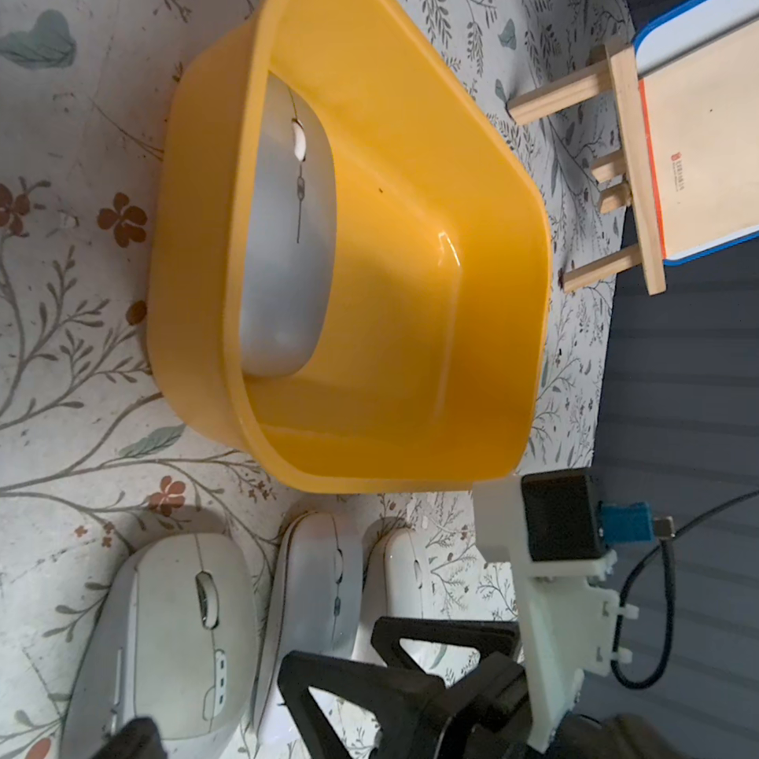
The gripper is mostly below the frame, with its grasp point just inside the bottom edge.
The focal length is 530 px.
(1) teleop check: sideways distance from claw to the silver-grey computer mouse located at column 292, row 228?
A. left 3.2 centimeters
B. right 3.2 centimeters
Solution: A. left 3.2 centimeters
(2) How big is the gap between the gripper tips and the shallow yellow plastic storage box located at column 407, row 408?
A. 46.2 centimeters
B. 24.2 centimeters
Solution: B. 24.2 centimeters
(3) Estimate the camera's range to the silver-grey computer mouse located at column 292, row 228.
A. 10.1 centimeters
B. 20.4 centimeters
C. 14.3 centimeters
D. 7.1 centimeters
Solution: B. 20.4 centimeters
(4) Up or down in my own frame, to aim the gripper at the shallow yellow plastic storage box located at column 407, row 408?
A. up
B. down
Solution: B. down
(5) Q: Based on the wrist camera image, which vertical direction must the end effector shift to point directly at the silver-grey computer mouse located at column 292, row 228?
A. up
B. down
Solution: A. up
